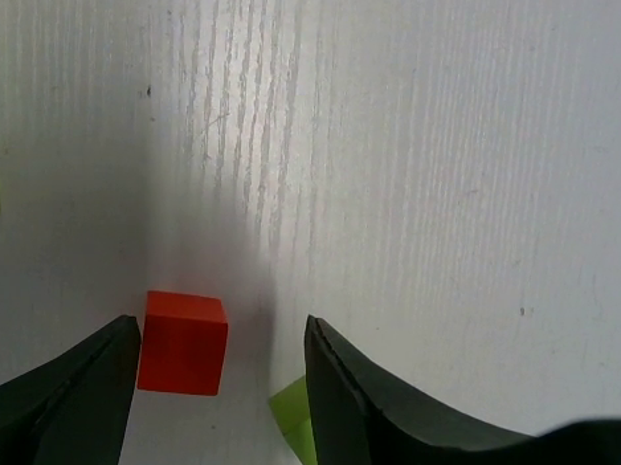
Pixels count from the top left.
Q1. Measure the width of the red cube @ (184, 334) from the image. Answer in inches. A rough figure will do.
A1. 1

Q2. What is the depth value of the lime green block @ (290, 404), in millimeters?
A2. 179

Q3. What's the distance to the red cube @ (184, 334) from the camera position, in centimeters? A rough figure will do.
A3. 15

